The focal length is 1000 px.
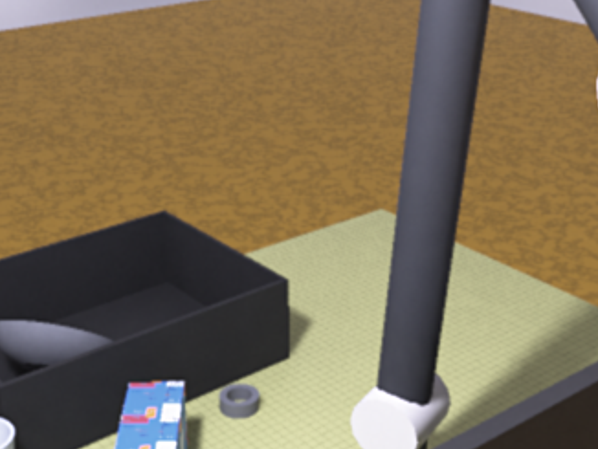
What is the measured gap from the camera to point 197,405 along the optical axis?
4.115ft

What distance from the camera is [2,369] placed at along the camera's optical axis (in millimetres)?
1329

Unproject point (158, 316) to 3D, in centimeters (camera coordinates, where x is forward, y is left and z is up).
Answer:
(145.9, 20.4, -13.4)

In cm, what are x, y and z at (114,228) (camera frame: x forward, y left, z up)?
(146.3, 26.8, -0.5)

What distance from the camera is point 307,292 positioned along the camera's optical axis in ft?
5.027

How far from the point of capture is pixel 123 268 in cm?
149.7

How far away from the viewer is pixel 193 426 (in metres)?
1.215

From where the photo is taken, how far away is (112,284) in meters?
1.493

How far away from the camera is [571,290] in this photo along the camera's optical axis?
9.258 ft

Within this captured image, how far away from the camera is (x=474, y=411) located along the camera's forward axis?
48.88 inches

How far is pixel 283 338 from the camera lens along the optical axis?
52.61 inches

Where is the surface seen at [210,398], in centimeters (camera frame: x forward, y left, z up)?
(126.9, 11.3, -22.1)
